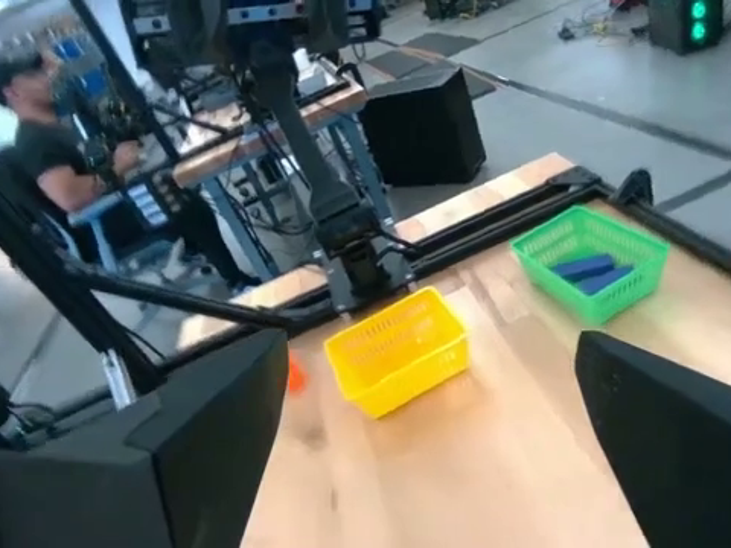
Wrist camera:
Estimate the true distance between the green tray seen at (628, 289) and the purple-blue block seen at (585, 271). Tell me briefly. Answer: I'd say 6.6cm.
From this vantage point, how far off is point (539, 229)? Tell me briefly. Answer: Around 62.8cm.
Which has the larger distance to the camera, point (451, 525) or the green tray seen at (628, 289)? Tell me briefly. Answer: The green tray seen at (628, 289), I'd say.
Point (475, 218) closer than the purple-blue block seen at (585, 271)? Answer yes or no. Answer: no
